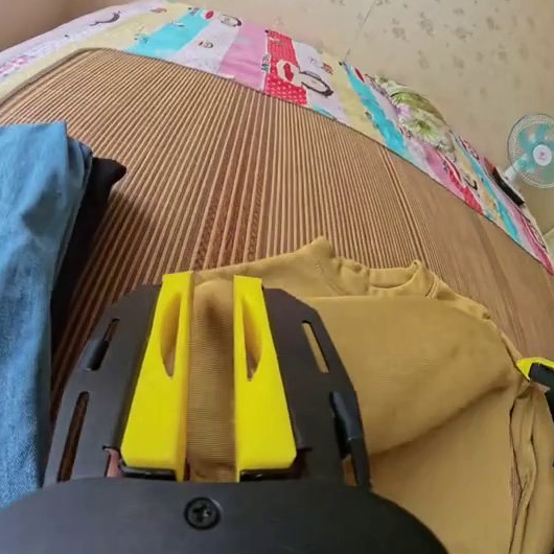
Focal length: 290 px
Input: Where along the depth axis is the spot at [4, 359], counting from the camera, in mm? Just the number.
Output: 74
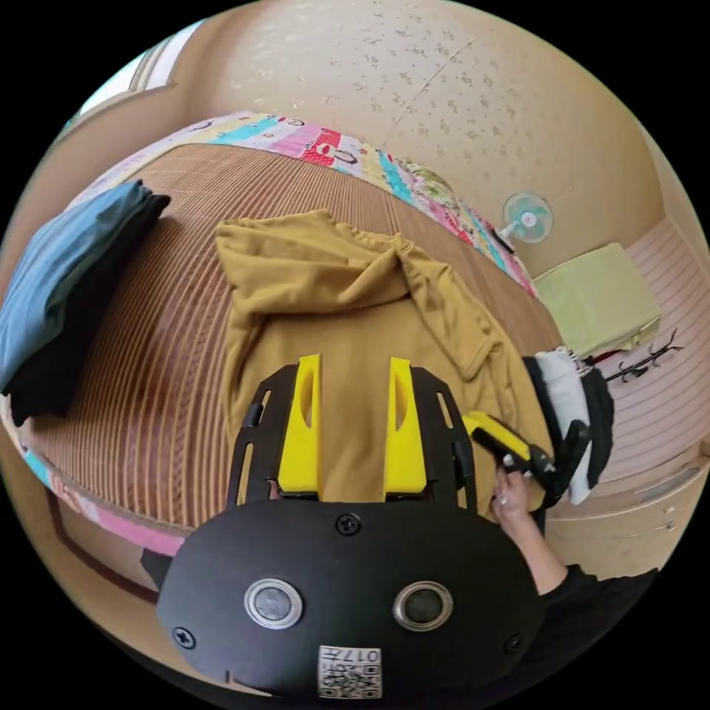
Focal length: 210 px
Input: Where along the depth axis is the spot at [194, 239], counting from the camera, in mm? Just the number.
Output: 214
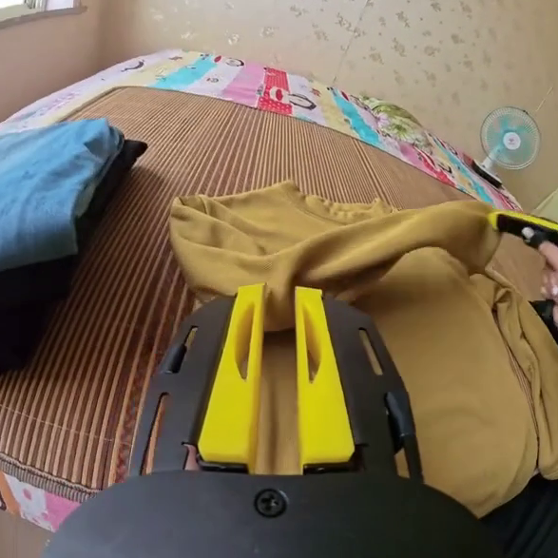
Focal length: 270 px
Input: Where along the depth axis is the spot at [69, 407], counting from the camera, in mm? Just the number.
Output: 152
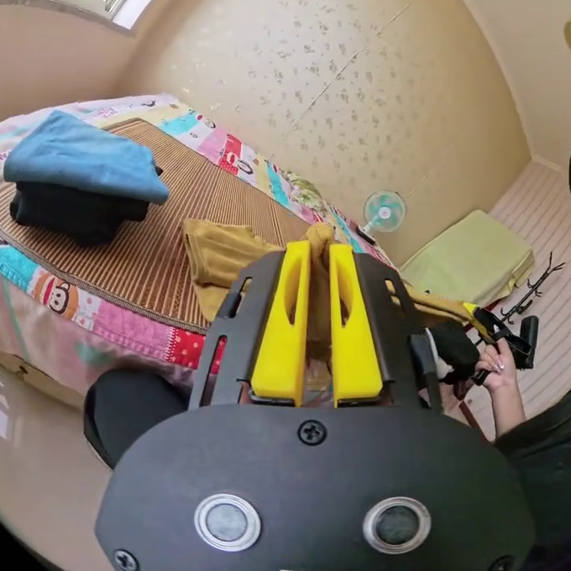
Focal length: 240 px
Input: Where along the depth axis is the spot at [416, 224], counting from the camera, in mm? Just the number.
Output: 2202
